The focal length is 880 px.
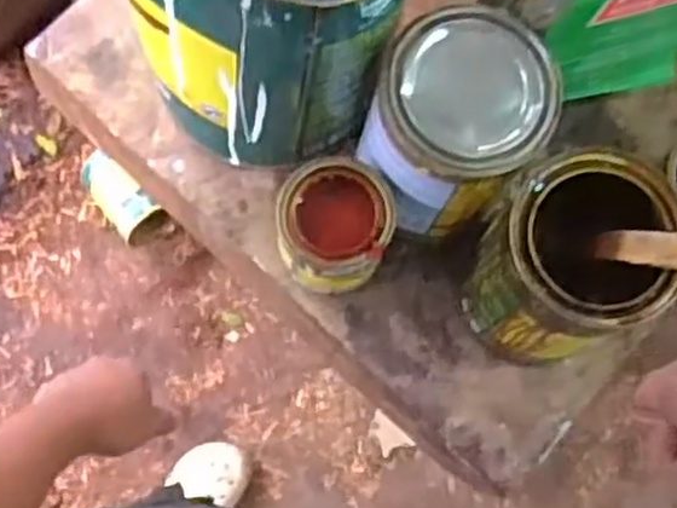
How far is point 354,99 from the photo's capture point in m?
0.599

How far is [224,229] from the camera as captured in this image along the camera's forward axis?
2.040ft

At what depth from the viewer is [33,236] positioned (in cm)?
133.7

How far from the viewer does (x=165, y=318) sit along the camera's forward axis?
1310 millimetres

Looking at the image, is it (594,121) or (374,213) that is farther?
(594,121)

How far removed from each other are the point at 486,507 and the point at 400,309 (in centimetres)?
78.8

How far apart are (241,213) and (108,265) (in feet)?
2.503

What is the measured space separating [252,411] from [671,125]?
799 mm

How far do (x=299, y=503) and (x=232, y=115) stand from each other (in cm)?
84.3

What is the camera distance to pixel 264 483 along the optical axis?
1.284 meters

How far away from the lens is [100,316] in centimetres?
131.7

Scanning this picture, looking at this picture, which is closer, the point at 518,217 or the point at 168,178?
the point at 518,217

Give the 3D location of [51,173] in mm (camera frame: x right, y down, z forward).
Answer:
(-441, -120, 1348)

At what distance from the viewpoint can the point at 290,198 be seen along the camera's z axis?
54.8 centimetres

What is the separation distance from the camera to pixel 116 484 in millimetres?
1274

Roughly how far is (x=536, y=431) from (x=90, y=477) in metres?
0.876

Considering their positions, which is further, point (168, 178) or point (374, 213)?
point (168, 178)

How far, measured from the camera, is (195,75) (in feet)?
1.797

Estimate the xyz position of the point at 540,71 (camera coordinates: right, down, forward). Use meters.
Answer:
(0.116, -0.103, 0.528)

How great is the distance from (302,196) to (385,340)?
0.127 meters

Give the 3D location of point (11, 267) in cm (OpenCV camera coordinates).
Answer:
(-50.1, 2.3, 132.8)
